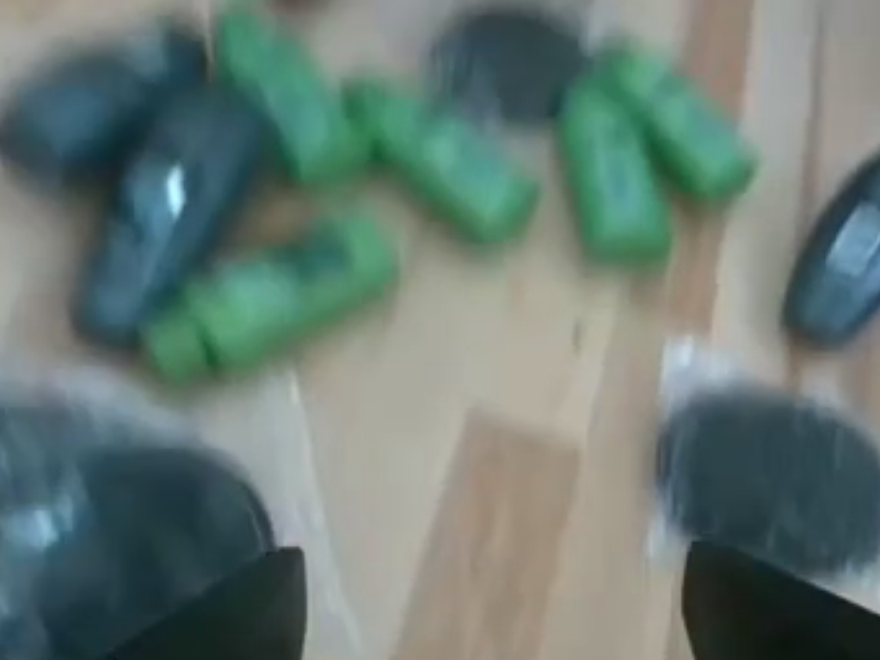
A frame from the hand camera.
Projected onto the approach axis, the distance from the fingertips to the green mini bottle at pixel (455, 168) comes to 0.27 m.
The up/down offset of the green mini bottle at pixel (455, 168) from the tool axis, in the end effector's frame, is 0.04 m up.
